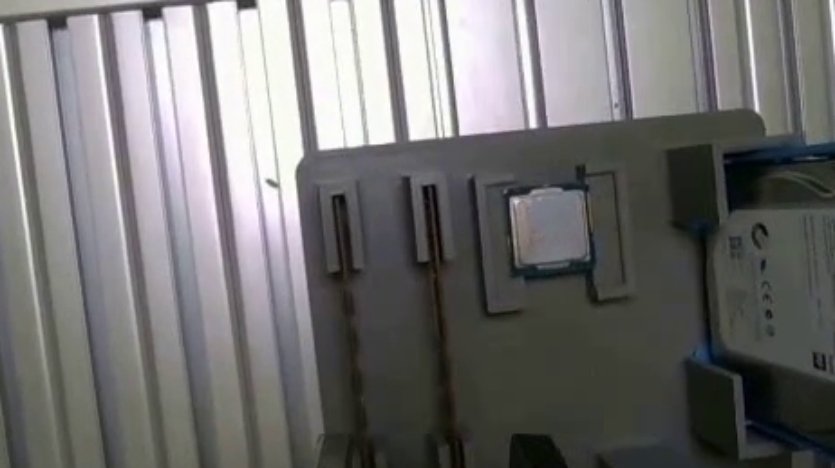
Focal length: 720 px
Q: Which side of the image has the small square processor chip seen at (548,230) in it, right or left?
A: right
Q: If y counts upward from the bottom of the image, does min(y of the small square processor chip seen at (548,230), y of the ram seen at (440,342)) equal the y of the small square processor chip seen at (548,230)?
A: no
Q: Suppose the picture is drawn on a screen starting at its top row. Which shows up first, the small square processor chip seen at (548,230) or the ram seen at (440,342)?
A: the small square processor chip
